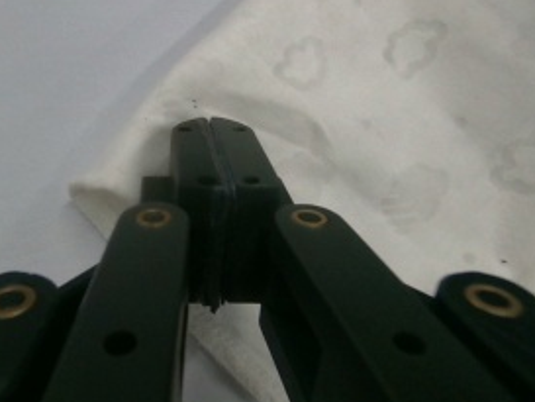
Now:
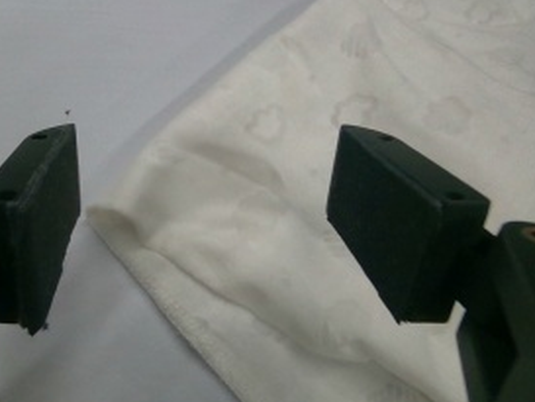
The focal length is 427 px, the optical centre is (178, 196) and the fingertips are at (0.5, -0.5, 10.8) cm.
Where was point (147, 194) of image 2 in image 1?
[149, 163]
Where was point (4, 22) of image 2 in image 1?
out of view
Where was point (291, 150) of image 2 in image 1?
[335, 96]
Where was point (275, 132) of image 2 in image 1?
[313, 73]
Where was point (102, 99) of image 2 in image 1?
[86, 42]
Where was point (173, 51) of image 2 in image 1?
out of view
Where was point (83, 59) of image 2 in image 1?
out of view
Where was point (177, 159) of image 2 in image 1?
[186, 115]
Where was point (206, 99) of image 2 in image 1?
[223, 31]
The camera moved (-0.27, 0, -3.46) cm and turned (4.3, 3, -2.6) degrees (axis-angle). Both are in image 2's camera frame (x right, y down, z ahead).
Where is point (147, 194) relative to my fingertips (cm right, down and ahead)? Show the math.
In image 1: (149, 163)
Lens distortion: small
With the camera's turn undone = (149, 163) rotated by (-4.3, -3, 2.6) degrees = (127, 193)
Shift in x = 127 - 147 = -20 px
Pixels from centre = 127 - 178 = -51 px
Depth = (focal length * move right - pixels from centre * move ahead) / shift = (427 * (-0.27) - (-51) * (-3.46)) / (-20) = (-115.29 - 176.46) / (-20) = -291.75 / (-20) = 14.6 cm
Right of the camera = (x - centre x) * depth / focal length = (147 - 178) * 14.6 / 427 = -1.1 cm
Down from the camera = (y - centre y) * depth / focal length = (194 - 196) * 14.6 / 427 = -0.1 cm
From the fingertips = (right, down, depth) - fingertips = (-1.1, -0.1, 14.6) - (0.5, -0.5, 10.8) = (-1.6, 0.4, 3.8) cm
If I closed now, would that point be between the fingertips? no
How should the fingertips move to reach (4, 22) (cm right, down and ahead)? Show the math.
In image 1: out of view, so can't triangulate
Depth ~ 16.2 cm
Right of the camera = (x - centre x) * depth / focal length = (4 - 178) * 16.2 / 427 = -6.6 cm
Down from the camera = (y - centre y) * depth / focal length = (22 - 196) * 16.2 / 427 = -6.6 cm
From the fingertips = (right, down, depth) - fingertips = (-6.6, -6.6, 16.2) - (0.5, -0.5, 10.8) = (-7.1, -6.1, 5.4) cm
If I closed now, would that point be between the fingertips? no
